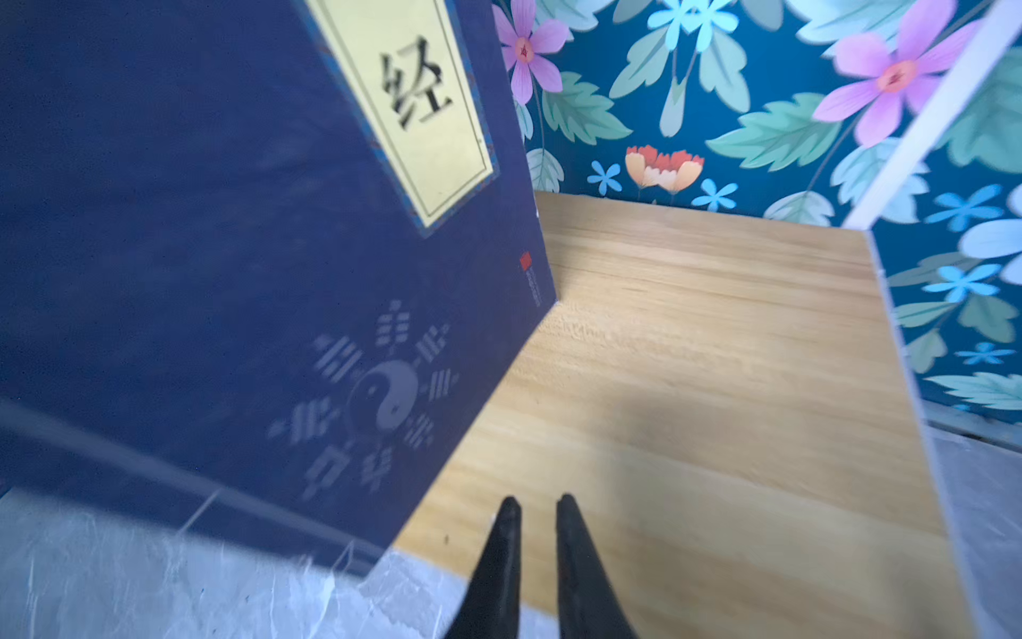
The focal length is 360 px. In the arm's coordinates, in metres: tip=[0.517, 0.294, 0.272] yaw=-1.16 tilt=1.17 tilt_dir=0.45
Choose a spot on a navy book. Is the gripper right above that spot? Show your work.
Navy book: pixel (221, 277)
Going straight down, the gripper lands at: (541, 542)
Gap right in the image ~ -0.056 m
Gap up in the image ~ 0.029 m
Image right, in the arm's axes = (cos(yaw), sin(yaw)) = (cos(-1.16), sin(-1.16)) = (0.399, -0.917)
Image up, in the arm's axes = (-sin(yaw), cos(yaw)) = (0.917, 0.399)
Move = gap right * image right + gap up * image up = -0.056 * (0.399, -0.917) + 0.029 * (0.917, 0.399) = (0.004, 0.063) m
New position = tip + move = (0.517, 0.294) + (0.004, 0.063) = (0.521, 0.357) m
Distance to move = sqrt(0.004**2 + 0.063**2) = 0.063 m
Lined up (within 0.02 m)? 0.063 >= 0.02, so no
